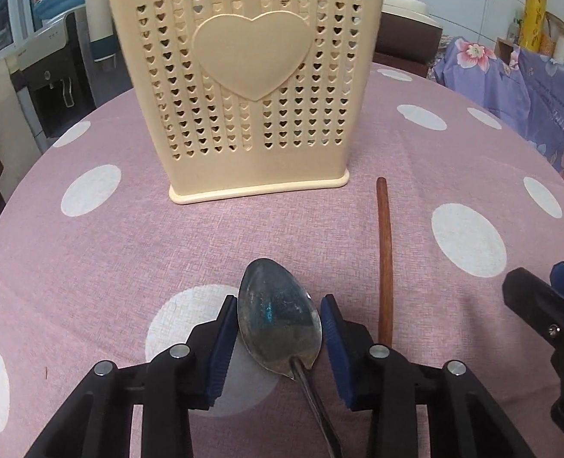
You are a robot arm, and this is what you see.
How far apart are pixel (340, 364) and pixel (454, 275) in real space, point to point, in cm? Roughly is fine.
11

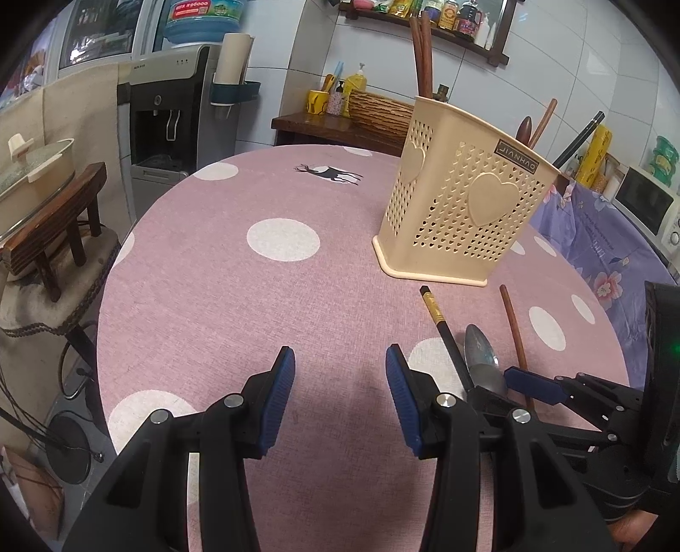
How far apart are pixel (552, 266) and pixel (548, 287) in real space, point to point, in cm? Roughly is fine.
11

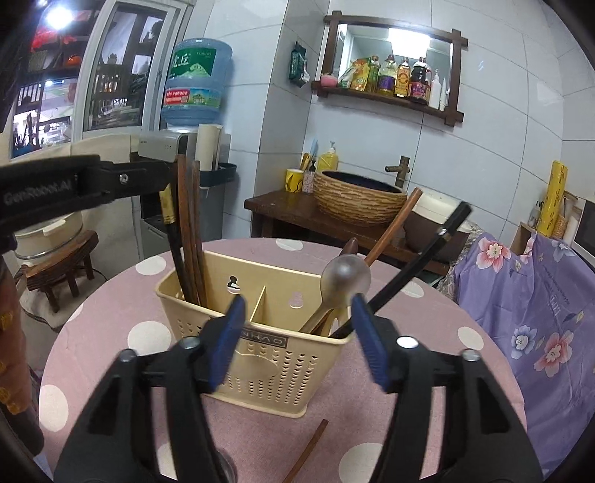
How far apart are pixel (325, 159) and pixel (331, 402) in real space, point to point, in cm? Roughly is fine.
105

